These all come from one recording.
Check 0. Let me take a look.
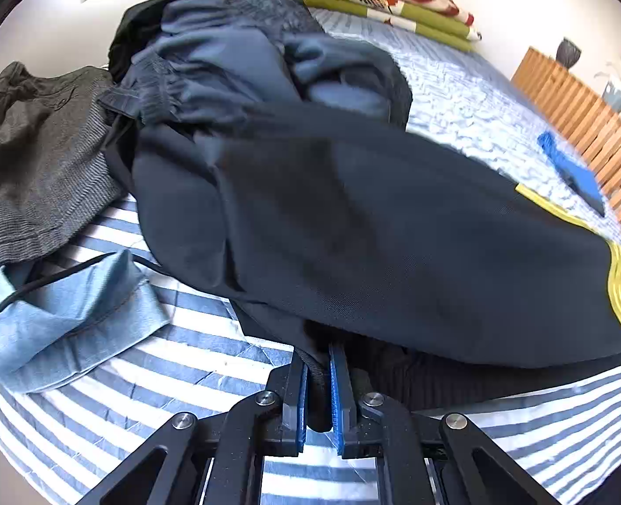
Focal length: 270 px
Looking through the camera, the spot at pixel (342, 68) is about 14.0 centimeters away.
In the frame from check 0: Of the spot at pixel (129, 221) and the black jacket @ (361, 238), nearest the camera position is the black jacket @ (361, 238).
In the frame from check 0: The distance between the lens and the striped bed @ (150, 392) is 10.7 centimeters.
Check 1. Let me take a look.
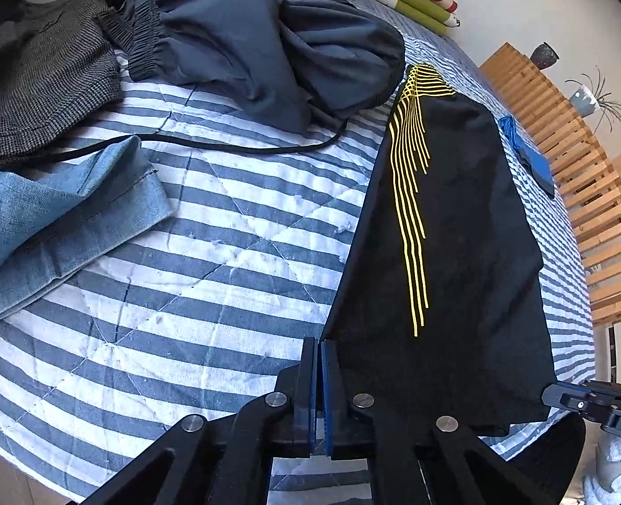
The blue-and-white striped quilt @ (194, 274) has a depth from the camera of 13.8 centimeters.
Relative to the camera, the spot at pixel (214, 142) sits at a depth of 17.6 centimeters.
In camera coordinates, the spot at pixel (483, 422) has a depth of 16.6 centimeters.
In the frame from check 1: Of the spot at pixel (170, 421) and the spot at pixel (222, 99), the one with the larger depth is the spot at pixel (222, 99).
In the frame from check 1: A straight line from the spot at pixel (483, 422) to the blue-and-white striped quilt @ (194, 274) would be 25.5 centimeters long.
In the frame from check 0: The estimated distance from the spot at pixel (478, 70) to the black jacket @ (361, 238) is 110.8 centimeters.
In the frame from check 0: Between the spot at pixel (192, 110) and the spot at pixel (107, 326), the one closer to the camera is the spot at pixel (107, 326).
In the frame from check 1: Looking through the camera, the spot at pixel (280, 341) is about 14.2 centimeters away.
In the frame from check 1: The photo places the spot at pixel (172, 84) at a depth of 18.5 centimeters.
